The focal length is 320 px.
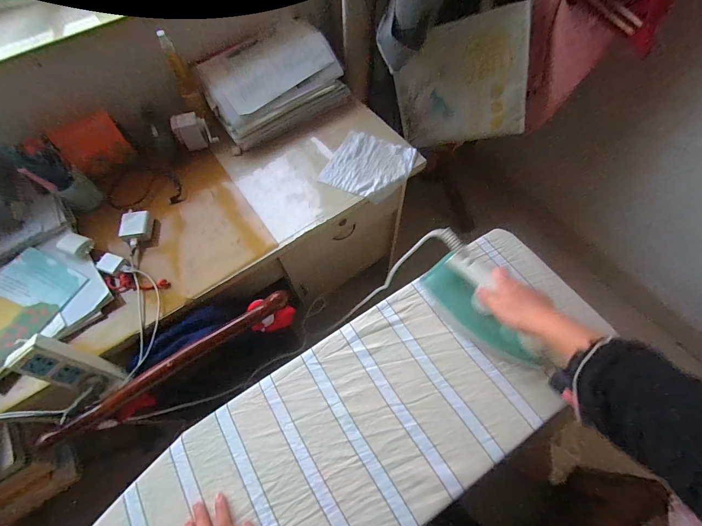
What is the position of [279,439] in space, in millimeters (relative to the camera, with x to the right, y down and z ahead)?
(-114, 284, 515)

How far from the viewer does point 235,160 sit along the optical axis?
75.0 centimetres

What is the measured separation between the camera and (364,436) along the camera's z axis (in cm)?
50.9

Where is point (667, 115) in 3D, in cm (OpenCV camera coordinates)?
(77.2, -35.9, 79.2)

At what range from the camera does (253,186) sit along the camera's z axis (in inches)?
28.42

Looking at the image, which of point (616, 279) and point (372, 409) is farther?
point (616, 279)

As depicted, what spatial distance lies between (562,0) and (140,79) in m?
0.91

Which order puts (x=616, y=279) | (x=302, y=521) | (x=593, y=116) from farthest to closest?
(x=616, y=279)
(x=593, y=116)
(x=302, y=521)

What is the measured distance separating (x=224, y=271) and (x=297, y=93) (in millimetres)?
435

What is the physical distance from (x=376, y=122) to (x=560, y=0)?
457 mm

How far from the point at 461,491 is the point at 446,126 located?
88.1 centimetres

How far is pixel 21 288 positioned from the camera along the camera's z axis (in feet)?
1.91

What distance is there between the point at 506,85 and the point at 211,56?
0.71 metres

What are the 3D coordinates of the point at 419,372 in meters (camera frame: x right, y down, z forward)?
(0.117, 0.187, 0.551)

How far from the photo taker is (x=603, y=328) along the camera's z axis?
0.57 m

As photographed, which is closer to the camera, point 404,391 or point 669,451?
point 669,451

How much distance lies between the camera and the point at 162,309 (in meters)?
0.61

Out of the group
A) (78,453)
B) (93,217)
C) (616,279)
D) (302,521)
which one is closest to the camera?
(302,521)

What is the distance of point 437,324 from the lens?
1.909 feet

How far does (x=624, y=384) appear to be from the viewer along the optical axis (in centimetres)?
30.8

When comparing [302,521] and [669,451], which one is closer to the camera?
[669,451]

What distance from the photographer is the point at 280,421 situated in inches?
20.63

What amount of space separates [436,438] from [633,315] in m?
1.12
